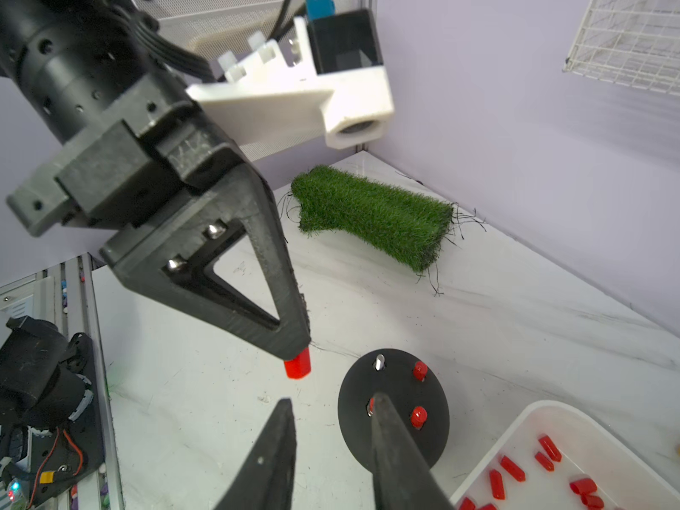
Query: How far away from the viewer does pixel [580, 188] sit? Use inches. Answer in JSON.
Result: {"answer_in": 19.0}
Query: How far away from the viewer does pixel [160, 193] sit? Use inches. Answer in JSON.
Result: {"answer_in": 4.1}
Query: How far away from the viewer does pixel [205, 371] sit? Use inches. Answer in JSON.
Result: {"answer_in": 16.2}
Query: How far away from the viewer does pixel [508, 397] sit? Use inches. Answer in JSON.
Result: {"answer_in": 15.3}
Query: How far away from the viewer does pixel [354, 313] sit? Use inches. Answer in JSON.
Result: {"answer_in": 18.7}
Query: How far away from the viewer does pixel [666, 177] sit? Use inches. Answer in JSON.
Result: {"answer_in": 15.8}
